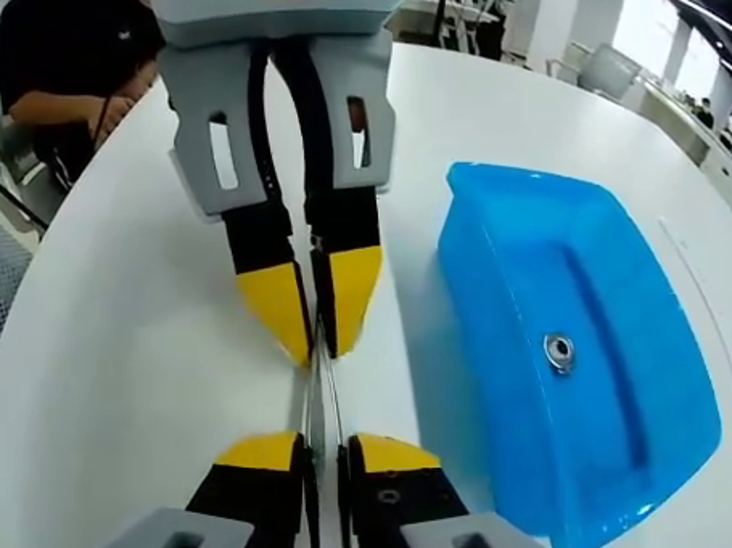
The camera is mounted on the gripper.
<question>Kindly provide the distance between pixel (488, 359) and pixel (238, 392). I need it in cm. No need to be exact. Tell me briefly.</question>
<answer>Straight-line distance, pixel (488, 359) to pixel (238, 392): 10 cm.</answer>
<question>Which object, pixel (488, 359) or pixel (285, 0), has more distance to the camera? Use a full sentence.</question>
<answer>Between pixel (488, 359) and pixel (285, 0), the one lying at greater depth is pixel (488, 359).</answer>
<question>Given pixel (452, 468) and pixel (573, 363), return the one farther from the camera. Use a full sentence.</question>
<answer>Of pixel (452, 468) and pixel (573, 363), the one sitting further away is pixel (573, 363).</answer>
